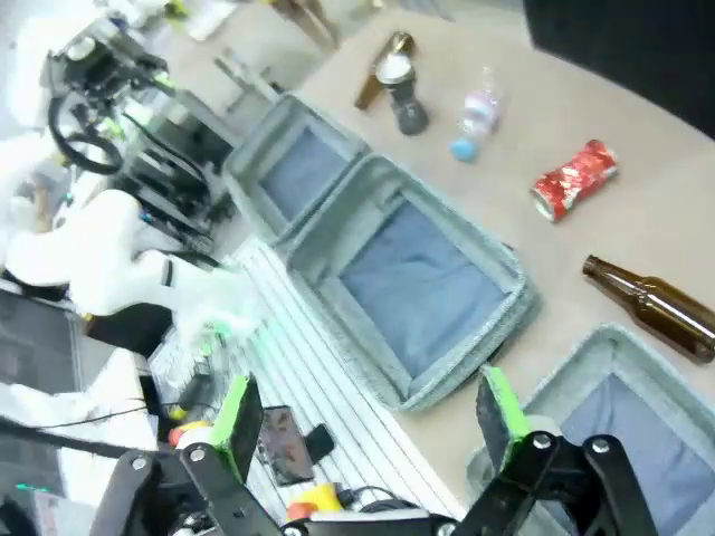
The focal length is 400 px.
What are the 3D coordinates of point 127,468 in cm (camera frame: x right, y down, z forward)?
(-5.8, 4.9, 8.3)

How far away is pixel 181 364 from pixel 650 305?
0.973m

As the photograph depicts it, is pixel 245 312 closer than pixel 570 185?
No

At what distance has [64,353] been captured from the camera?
8.962ft

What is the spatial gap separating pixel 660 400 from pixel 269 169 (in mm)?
795

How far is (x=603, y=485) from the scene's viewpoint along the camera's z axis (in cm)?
7.4

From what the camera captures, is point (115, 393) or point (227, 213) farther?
point (227, 213)

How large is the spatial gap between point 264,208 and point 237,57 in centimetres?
165.1

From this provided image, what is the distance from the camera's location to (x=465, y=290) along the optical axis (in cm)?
50.5

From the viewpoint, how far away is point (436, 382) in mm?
409

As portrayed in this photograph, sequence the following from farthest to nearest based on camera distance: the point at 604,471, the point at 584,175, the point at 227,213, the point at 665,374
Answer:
the point at 227,213, the point at 584,175, the point at 665,374, the point at 604,471

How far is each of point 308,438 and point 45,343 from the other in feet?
10.350

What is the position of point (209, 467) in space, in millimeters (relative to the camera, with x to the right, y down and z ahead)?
(-37, 47, 87)

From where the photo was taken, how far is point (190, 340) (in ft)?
2.861

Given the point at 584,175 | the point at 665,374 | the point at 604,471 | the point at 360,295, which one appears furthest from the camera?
the point at 360,295

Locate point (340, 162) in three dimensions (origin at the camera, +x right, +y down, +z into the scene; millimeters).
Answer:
(-32, -208, 720)

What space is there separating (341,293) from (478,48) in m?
0.523

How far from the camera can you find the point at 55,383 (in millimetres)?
2479

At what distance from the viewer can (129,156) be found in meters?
1.905

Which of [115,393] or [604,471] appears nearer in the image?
[604,471]

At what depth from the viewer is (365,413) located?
0.680 metres

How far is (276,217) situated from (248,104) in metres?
1.744

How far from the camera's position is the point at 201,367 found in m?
0.867
